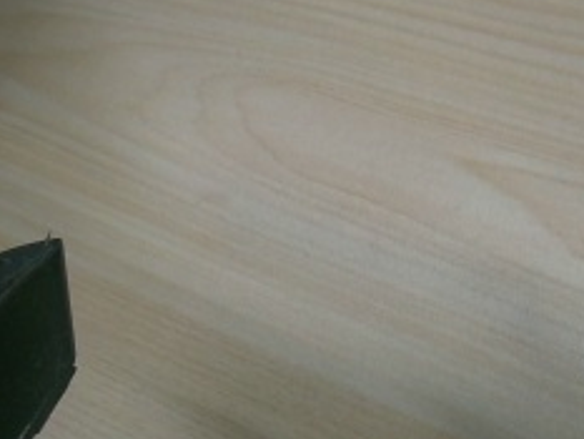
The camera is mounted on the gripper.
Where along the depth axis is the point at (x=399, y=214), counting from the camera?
14.5 centimetres
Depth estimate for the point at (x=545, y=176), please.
14.7 centimetres
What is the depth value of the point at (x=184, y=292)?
13.9 centimetres
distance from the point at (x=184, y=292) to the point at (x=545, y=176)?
10.1 centimetres
